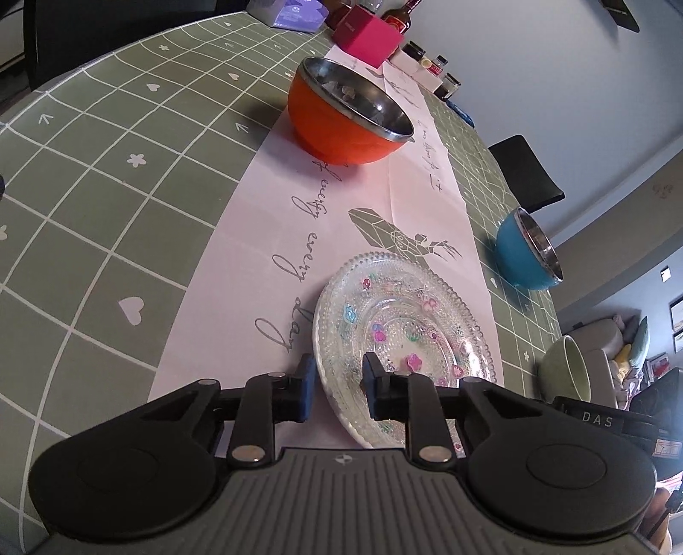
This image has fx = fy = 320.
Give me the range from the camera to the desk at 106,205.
0.149 meters
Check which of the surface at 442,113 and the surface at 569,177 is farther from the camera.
the surface at 569,177
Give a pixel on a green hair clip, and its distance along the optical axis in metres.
I can't tell, because I don't see any green hair clip.
